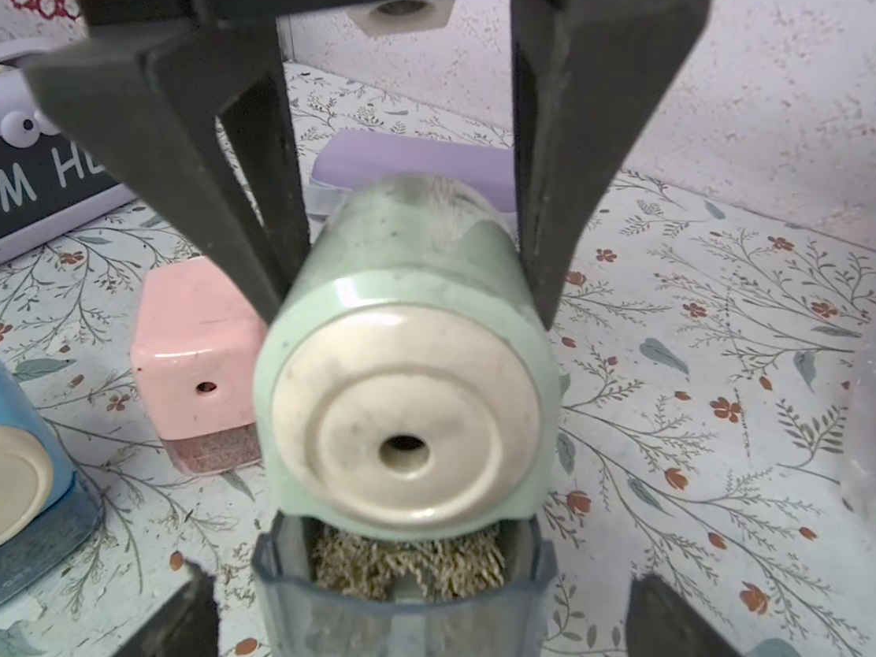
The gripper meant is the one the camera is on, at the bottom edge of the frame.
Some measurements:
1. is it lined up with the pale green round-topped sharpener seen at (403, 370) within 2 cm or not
no
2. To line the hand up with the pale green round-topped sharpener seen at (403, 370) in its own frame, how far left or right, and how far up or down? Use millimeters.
left 4 mm and up 43 mm
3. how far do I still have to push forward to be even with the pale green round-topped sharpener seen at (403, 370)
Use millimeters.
around 9 mm
